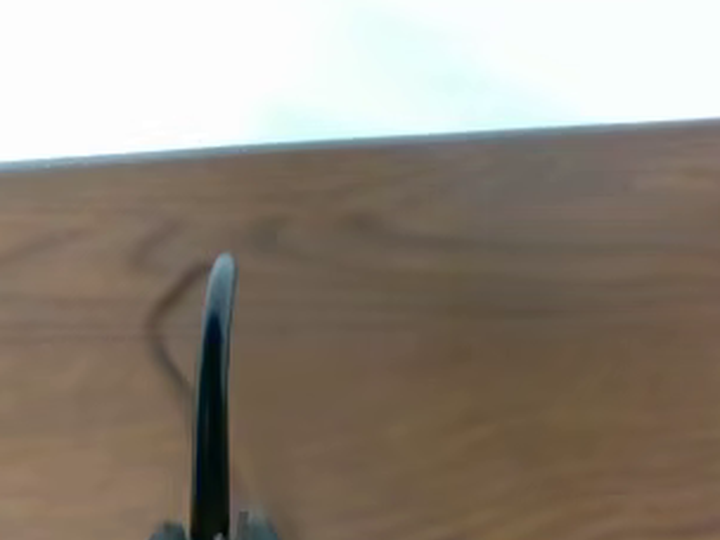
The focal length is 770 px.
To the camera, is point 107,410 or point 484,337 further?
point 484,337

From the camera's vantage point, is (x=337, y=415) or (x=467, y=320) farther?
(x=467, y=320)

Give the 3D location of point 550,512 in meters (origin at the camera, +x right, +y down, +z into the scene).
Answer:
(0.118, 0.155, 0.516)

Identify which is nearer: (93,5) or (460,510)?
(93,5)

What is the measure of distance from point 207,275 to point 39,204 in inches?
5.58

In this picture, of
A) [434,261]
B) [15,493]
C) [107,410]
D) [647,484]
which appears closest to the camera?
[15,493]

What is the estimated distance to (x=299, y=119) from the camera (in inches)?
23.30

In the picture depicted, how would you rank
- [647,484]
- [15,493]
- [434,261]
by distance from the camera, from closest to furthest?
[15,493] < [647,484] < [434,261]

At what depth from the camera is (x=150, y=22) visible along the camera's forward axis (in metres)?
0.48

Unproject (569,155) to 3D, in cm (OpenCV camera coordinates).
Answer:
(15.8, -8.9, 65.3)

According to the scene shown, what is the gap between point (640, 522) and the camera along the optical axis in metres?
0.52

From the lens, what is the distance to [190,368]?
515mm

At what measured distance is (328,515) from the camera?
0.49 meters

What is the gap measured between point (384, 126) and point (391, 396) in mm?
214

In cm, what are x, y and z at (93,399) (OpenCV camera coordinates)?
(-17.8, 8.7, 49.2)

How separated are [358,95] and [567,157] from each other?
0.586ft

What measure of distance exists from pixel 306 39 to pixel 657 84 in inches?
10.91

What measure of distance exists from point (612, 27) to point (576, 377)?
0.24 metres

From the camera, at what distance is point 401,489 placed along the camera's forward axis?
0.50 meters

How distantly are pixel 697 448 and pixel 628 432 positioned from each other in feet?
0.14

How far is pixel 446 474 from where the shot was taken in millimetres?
514

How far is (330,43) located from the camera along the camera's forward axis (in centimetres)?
52.8

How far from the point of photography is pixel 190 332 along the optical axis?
20.73 inches
